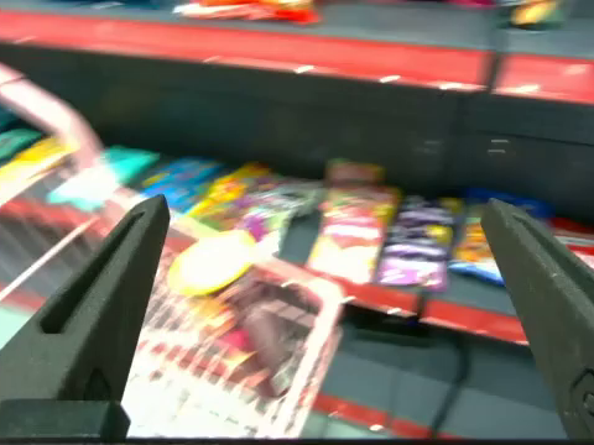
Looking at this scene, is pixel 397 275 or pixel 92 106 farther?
pixel 92 106

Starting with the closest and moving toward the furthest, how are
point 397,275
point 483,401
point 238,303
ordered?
point 238,303 < point 397,275 < point 483,401

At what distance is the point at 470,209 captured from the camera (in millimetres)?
787

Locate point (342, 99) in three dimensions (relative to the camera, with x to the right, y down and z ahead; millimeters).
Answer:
(91, -248, 811)

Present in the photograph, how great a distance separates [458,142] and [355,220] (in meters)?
0.260

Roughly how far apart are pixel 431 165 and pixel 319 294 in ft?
1.691

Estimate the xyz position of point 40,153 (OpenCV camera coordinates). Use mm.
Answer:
(-650, -174, 1014)

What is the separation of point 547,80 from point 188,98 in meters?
0.739

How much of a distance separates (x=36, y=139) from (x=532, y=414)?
1.411m

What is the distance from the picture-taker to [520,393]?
940 mm

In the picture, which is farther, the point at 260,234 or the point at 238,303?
the point at 260,234

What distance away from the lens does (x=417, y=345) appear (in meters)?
1.018

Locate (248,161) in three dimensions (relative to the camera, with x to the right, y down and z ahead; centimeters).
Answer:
(-11.9, -15.0, 98.7)

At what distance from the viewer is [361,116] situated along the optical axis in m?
0.821

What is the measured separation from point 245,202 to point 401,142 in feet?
1.129

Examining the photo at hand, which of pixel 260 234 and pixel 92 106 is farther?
pixel 92 106

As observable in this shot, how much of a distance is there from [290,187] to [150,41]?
0.427 m

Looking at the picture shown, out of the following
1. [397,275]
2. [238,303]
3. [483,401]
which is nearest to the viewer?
[238,303]

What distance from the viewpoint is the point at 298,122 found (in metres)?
0.876

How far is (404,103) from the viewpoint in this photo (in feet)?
2.546

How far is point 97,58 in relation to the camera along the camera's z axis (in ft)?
3.031

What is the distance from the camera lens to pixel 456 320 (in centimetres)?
66.9

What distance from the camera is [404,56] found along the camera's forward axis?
43.5 cm
